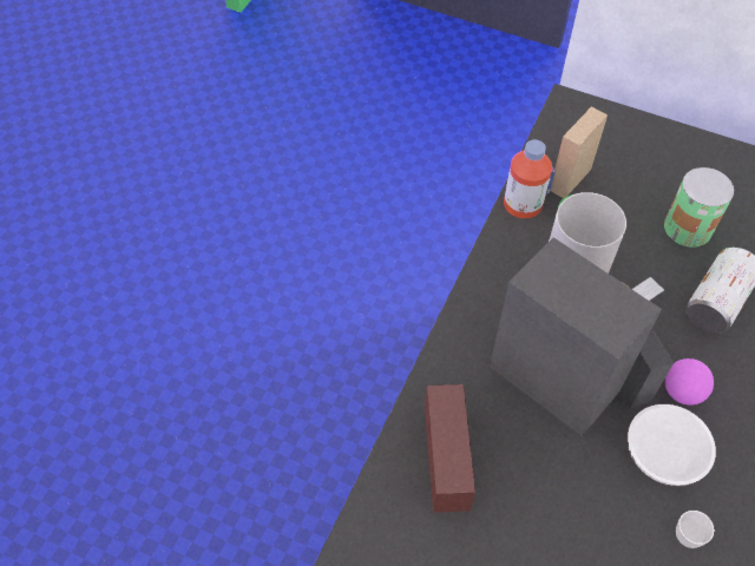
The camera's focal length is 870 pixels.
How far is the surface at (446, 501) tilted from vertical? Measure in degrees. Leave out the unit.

0

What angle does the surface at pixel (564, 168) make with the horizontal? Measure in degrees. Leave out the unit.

90

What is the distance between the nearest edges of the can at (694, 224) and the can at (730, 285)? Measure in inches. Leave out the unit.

1.4

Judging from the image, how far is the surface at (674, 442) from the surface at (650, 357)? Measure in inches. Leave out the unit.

5.4

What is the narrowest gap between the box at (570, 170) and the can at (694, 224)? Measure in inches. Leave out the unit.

5.8

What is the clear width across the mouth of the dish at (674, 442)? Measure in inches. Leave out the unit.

4.1

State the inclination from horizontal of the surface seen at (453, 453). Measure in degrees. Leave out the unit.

0

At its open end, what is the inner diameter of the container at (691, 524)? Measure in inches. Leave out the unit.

1.6

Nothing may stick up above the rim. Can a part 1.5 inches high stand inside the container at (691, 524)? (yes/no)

no

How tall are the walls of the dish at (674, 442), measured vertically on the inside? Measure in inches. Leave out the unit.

1.3

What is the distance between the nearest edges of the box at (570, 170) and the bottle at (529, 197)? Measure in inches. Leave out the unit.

0.8

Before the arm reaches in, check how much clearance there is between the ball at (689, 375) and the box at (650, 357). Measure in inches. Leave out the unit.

0.7

